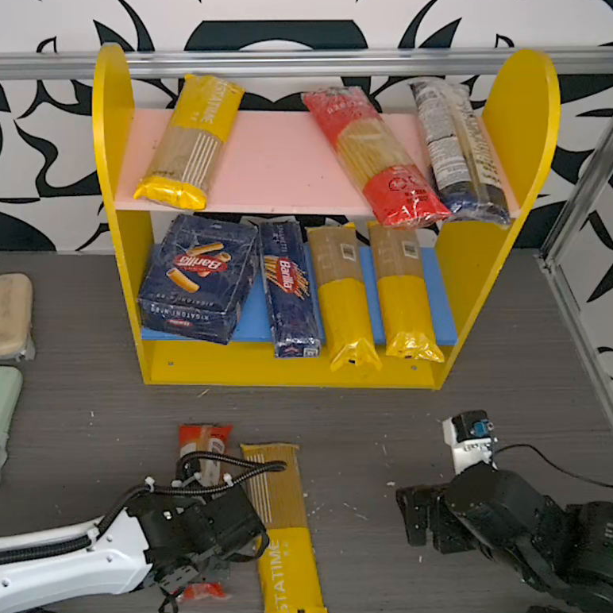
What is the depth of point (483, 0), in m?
0.89
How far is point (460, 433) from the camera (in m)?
0.65
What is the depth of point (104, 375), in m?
1.02
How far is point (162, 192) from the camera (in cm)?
69.4
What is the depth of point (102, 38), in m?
0.94
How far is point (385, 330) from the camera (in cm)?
92.1
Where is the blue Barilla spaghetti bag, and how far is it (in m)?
(293, 295), 0.927 m
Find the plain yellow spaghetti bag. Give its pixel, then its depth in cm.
(338, 257), 99.1 cm
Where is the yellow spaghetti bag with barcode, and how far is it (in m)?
(396, 248), 1.004 m
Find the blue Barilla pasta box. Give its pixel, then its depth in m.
(194, 277), 0.917 m
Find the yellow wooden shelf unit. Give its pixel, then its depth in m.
(283, 277), 0.944 m
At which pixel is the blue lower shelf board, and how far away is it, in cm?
(442, 266), 98.9 cm
